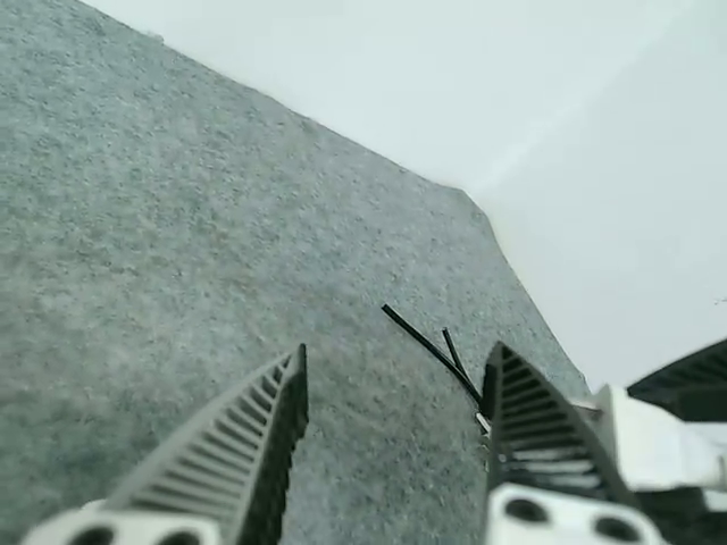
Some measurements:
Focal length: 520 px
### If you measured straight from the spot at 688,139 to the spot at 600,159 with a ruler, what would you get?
Close to 3.5 in.

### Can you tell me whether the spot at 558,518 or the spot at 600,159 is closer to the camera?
The spot at 558,518, I think.

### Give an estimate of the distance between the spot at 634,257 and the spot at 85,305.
Estimated: 21.2 in.

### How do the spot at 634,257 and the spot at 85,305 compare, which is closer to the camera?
The spot at 85,305 is closest.

